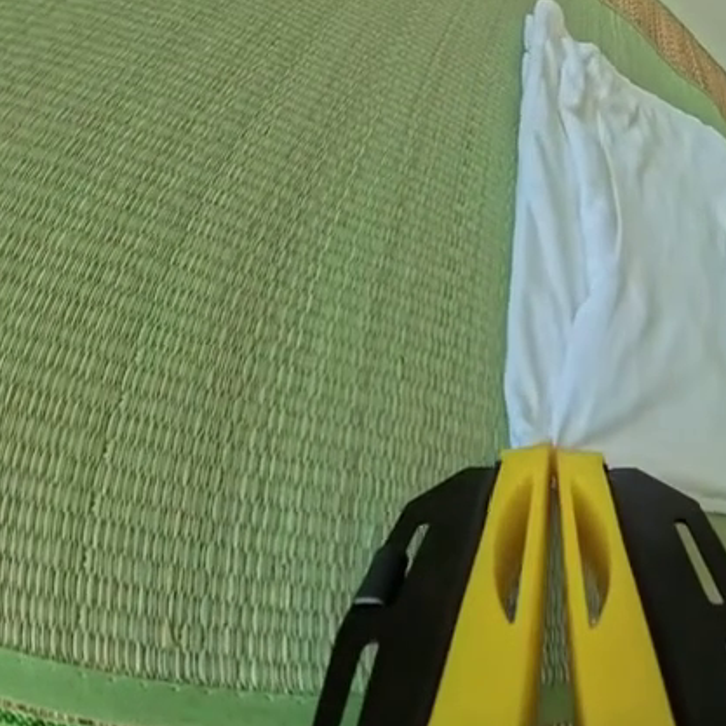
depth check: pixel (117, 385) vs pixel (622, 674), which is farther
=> pixel (117, 385)
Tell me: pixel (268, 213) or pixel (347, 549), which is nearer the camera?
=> pixel (347, 549)
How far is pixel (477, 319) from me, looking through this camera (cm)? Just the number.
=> 22.4
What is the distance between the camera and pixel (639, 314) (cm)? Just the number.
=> 26.6
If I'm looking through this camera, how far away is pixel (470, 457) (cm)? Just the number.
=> 18.8
